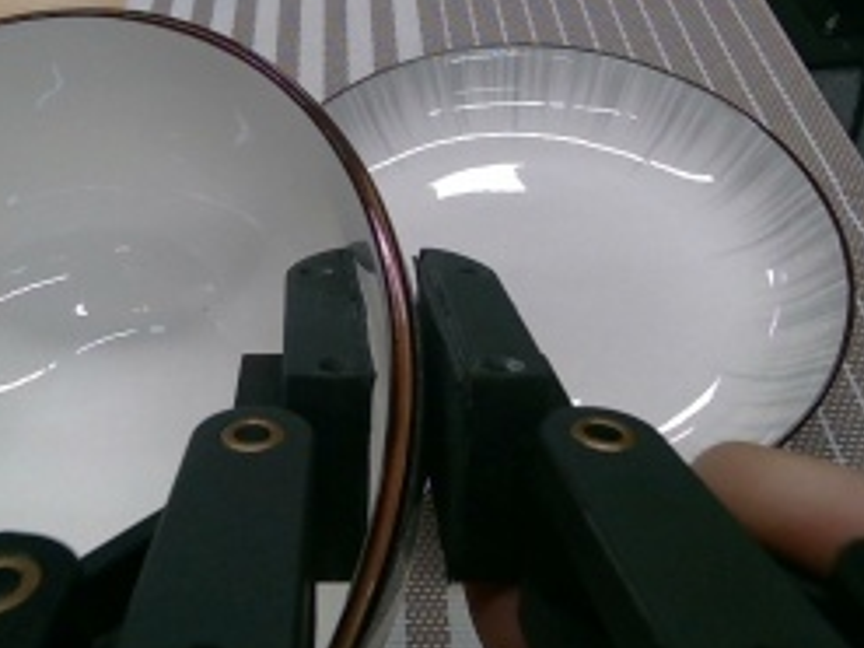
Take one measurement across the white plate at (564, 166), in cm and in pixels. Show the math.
Actual size ≈ 17.2 cm
Edge pixels: (431, 56), (818, 395)
Size in the image = √((818 - 431)² + (395 - 56)²) = 514 px
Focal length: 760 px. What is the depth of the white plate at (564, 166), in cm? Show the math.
Depth = focal length × actual size / size in the image = 760 × 17.2 / 514 = 25.4 cm
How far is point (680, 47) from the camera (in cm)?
32.8
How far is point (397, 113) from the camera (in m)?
0.291
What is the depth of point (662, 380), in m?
0.226
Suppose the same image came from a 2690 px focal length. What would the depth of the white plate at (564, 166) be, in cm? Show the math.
Depth = focal length × actual size / size in the image = 2690 × 17.2 / 514 = 90.0 cm
